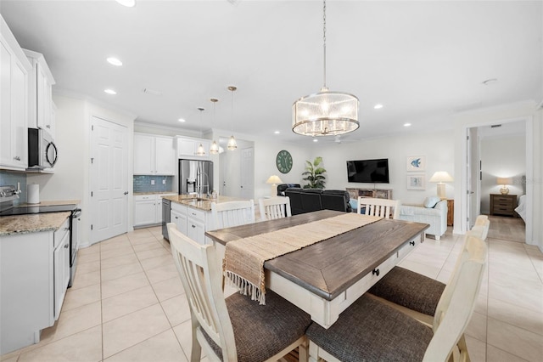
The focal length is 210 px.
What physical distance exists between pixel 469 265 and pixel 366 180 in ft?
22.6

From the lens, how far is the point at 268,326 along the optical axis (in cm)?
103

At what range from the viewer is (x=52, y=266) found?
62.5 inches

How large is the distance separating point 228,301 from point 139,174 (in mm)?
4741

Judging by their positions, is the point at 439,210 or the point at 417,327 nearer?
the point at 417,327

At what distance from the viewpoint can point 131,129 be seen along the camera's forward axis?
4457 millimetres

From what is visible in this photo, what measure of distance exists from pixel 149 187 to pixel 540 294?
671 centimetres

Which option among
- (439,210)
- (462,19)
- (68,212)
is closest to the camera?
(462,19)

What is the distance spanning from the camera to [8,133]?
167cm

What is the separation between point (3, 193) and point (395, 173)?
796 cm

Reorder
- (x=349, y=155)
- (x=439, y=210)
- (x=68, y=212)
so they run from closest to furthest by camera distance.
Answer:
(x=68, y=212)
(x=439, y=210)
(x=349, y=155)

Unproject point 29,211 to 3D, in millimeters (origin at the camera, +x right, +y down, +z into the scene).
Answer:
(-2516, 313, 2203)

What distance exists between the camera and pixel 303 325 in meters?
1.07

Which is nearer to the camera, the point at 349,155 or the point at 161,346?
the point at 161,346

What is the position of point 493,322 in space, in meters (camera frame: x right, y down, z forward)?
(1.89, 1.21, 1.81)

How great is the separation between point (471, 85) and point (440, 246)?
2563 millimetres

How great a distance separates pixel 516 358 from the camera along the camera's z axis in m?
1.46

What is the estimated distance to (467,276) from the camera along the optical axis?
623 millimetres

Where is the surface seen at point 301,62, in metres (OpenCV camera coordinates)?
(0.36, -1.40, 2.51)

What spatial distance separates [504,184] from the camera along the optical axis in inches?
243

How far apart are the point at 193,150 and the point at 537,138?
6.78m

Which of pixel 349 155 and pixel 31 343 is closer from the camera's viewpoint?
pixel 31 343

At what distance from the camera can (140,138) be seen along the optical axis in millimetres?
4910
